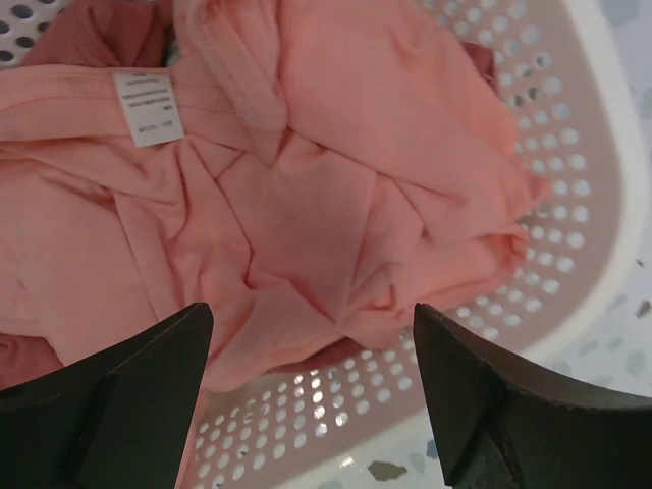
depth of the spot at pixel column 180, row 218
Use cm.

20.0 cm

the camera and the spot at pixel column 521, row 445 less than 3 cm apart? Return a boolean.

false

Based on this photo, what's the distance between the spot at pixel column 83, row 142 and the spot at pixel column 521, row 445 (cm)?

21.2 cm

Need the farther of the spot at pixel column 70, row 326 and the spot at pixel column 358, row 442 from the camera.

the spot at pixel column 70, row 326

